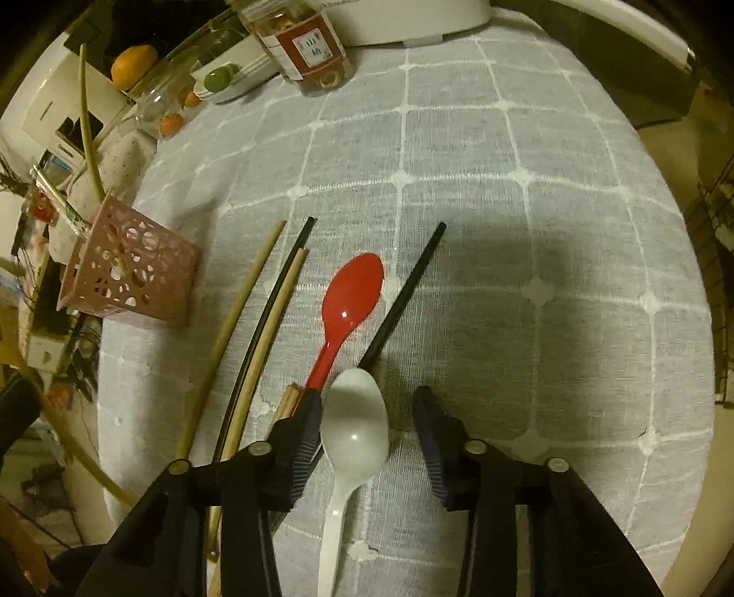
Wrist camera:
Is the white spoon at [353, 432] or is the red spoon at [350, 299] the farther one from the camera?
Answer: red spoon
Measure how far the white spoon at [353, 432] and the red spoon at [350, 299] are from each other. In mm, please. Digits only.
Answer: 63
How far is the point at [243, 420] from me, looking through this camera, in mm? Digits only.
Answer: 149
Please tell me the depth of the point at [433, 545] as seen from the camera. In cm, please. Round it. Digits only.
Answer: 10
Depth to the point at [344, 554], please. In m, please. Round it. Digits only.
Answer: 0.11
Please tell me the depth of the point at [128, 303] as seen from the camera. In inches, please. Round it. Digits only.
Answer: 5
